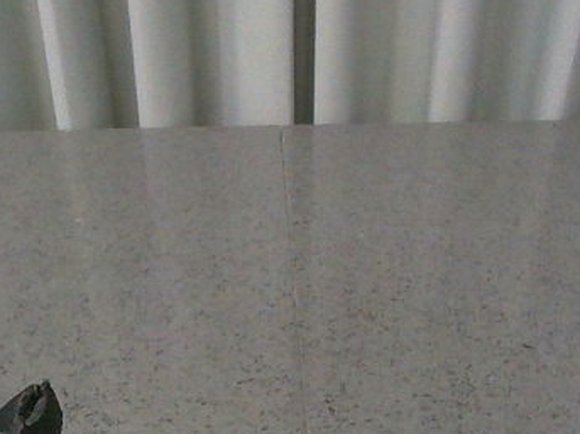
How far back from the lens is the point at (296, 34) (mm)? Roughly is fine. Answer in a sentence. It's about 651 mm away.
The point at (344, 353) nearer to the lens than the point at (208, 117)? yes
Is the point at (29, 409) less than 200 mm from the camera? yes
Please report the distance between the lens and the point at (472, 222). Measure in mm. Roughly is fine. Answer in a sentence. I'd estimate 488 mm.
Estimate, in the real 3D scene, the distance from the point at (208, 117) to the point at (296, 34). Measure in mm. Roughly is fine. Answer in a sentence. I get 124 mm.
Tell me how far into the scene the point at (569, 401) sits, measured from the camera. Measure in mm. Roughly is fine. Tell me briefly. 325 mm, roughly.
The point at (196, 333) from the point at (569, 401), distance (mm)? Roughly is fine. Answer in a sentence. That's roughly 192 mm.
